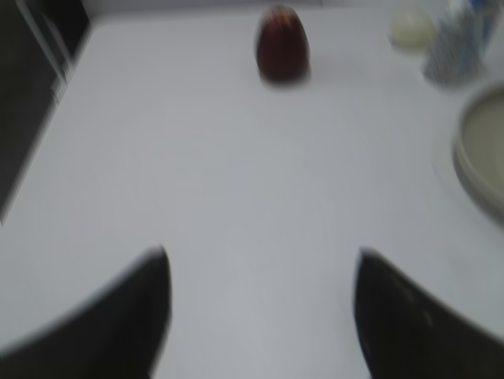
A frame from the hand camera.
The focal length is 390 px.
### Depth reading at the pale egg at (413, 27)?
~20.8 inches

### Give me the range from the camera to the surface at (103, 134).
~18.9 inches

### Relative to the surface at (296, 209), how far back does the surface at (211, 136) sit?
~3.0 inches

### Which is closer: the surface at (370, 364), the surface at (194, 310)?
The surface at (370, 364)

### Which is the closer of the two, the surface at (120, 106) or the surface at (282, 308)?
The surface at (282, 308)

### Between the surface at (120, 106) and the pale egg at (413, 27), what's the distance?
~16.1 inches

